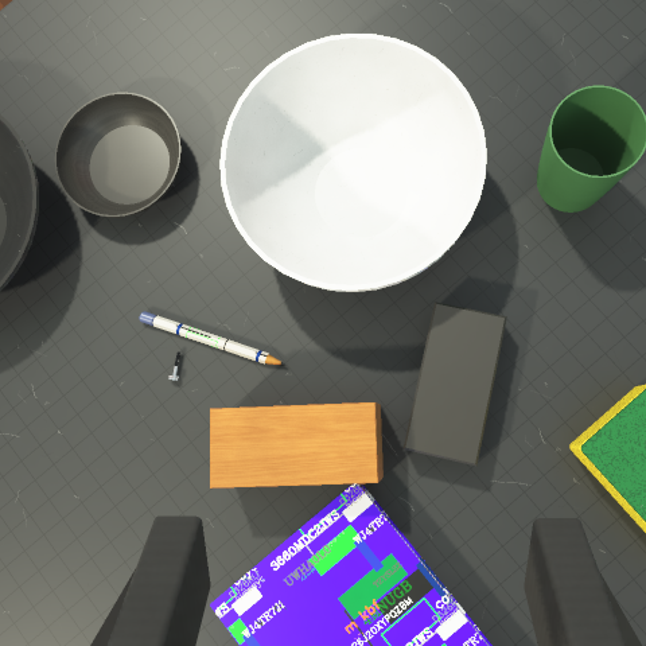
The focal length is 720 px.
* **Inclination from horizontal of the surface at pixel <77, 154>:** 48 degrees
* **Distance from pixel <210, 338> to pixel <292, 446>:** 11 centimeters
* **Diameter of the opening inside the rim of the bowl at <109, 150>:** 9 centimeters
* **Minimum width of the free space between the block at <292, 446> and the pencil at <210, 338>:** 3 centimeters
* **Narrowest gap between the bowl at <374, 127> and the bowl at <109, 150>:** 5 centimeters
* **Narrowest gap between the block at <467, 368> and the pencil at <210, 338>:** 9 centimeters
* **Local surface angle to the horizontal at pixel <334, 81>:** 62 degrees
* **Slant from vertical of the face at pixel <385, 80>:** 28 degrees
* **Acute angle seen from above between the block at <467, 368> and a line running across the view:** 77 degrees
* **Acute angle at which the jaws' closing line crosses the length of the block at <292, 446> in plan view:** 2 degrees
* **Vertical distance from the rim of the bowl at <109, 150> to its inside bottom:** 2 centimeters
